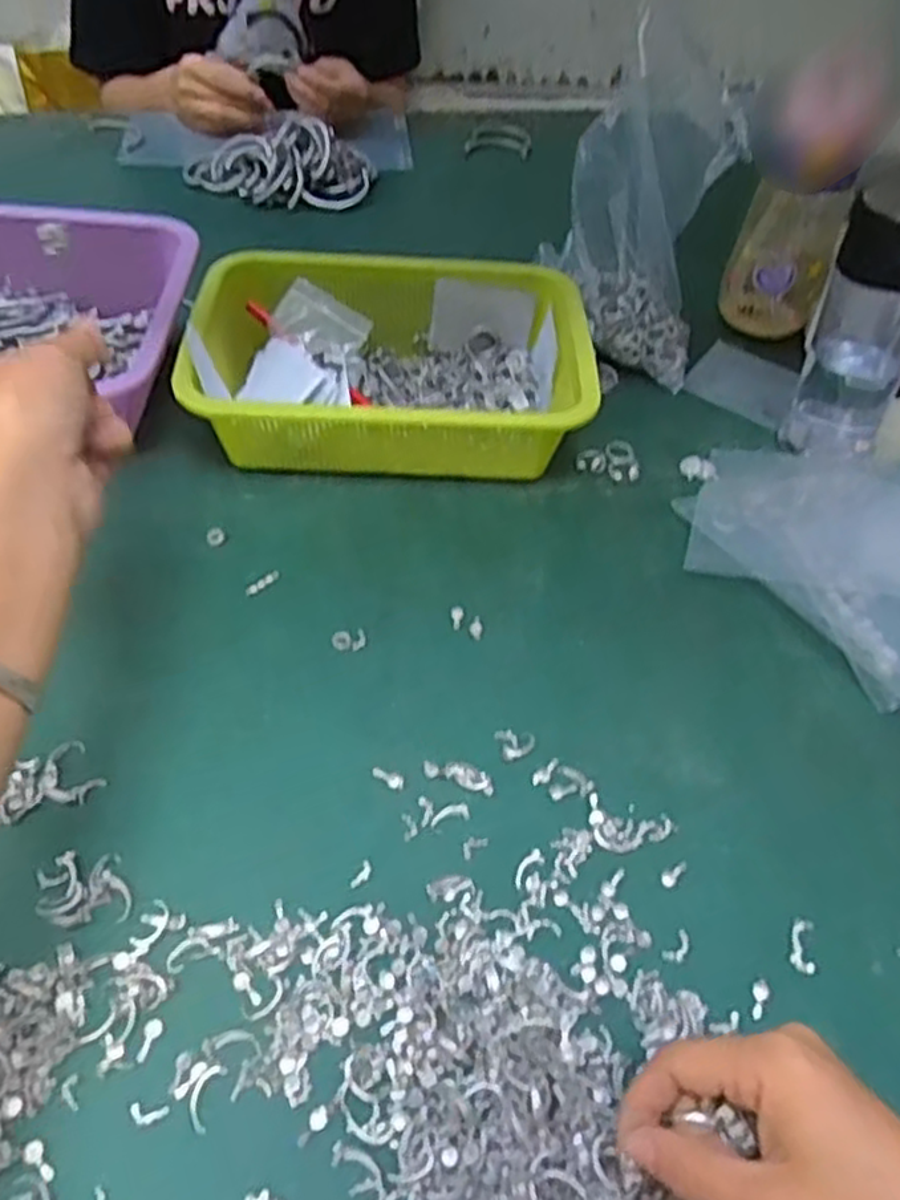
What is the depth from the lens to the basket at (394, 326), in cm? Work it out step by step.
Opposite edges: (173, 361), (598, 377)
True span across the line of sight ~ 30.2 cm
Apparent span = sqrt((598 - 173)**2 + (377 - 361)**2) = 425 px
Focal length ~ 890 px
Depth = focal length * true span / apparent span = 890 * 30.2 / 425 = 63.2 cm
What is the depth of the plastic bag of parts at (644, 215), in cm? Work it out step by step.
Opposite edges: (698, 76), (615, 365)
True span across the line of sight ~ 23.6 cm
Apparent span = sqrt((698 - 615)**2 + (365 - 76)**2) = 301 px
Depth = focal length * true span / apparent span = 890 * 23.6 / 301 = 69.8 cm
